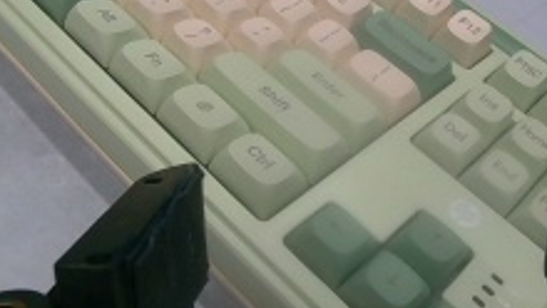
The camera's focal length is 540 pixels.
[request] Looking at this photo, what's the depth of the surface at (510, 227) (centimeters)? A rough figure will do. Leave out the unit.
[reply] 15
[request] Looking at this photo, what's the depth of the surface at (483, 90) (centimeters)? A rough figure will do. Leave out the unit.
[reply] 18
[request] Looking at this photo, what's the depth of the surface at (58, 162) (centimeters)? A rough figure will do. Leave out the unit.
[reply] 17
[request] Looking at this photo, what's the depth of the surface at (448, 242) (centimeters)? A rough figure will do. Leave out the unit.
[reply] 14
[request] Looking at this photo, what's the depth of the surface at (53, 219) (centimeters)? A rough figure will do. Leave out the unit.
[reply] 16
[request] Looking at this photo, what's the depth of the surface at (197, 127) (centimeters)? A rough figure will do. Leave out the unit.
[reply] 15
